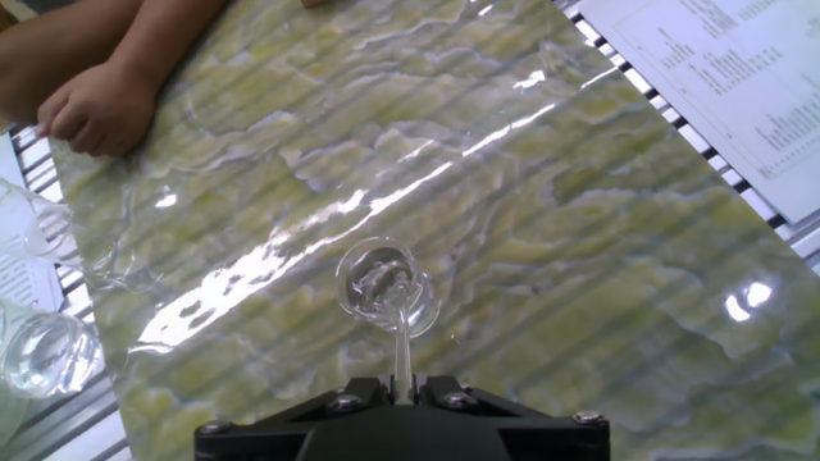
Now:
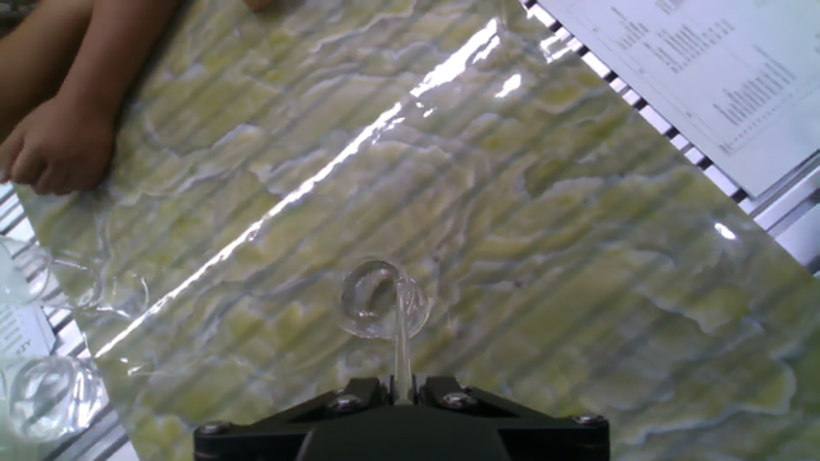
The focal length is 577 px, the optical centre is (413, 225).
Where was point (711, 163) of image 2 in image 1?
[749, 186]
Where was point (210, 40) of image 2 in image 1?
[260, 31]
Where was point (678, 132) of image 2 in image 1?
[716, 153]
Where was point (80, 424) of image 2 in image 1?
[72, 386]
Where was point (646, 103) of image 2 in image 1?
[686, 121]
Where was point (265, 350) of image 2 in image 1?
[269, 331]
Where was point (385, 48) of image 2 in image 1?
[427, 50]
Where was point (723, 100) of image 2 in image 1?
[766, 125]
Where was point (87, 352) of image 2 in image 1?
[92, 316]
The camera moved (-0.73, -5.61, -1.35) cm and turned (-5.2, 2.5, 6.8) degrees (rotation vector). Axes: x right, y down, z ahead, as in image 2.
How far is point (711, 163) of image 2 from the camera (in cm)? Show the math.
Same point in image 1: (749, 186)
Lens distortion: small
Corrected for the turn = (749, 186) rotated by (5.2, -2.5, -6.8) degrees = (710, 97)
Disparity in y = 97 − 163 = -66 px
Pixels from centre = 97 − 225 = -128 px
Depth = (focal length × move down − pixels from centre × move ahead) ÷ disparity = (577 × (-5.61) − (-128) × (-1.35)) ÷ (-66) = (-3236.97 − 172.8) ÷ (-66) = -3409.77 ÷ (-66) = 51.7 cm
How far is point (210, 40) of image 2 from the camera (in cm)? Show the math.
Same point in image 1: (260, 31)
Lens distortion: small
Corrected for the turn = (260, 31) rotated by (5.2, -2.5, -6.8) degrees = (201, -10)
Disparity in y = -10 − 40 = -50 px
Pixels from centre = -10 − 225 = -235 px
Depth = (focal length × move down − pixels from centre × move ahead) ÷ disparity = (577 × (-5.61) − (-235) × (-1.35)) ÷ (-50) = (-3236.97 − 317.25) ÷ (-50) = -3554.22 ÷ (-50) = 71.1 cm
